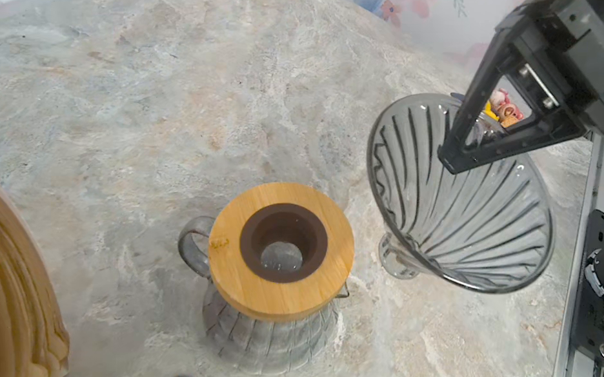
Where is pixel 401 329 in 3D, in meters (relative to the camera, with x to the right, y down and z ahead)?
(0.095, 0.125, 0.411)

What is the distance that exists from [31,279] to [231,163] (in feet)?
0.675

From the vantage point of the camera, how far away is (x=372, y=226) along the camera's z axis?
0.474 metres

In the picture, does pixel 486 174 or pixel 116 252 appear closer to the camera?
pixel 486 174

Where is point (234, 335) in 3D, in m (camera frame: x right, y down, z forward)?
(-0.045, 0.102, 0.361)

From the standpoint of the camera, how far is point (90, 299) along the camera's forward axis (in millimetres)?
410

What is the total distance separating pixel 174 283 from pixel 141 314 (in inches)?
1.25

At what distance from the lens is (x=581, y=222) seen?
50.8 cm

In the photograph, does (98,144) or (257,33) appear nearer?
(98,144)

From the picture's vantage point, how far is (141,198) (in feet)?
1.536

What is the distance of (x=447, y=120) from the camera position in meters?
0.245

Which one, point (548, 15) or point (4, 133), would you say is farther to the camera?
point (4, 133)

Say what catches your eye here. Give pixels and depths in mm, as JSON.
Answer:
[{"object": "wooden collar", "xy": [281, 248], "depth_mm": 349}]

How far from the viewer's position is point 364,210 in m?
0.487

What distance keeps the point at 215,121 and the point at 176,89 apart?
63mm

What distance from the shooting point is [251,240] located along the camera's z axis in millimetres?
329

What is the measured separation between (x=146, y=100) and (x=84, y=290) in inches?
8.36

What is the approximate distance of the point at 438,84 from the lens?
2.088 ft
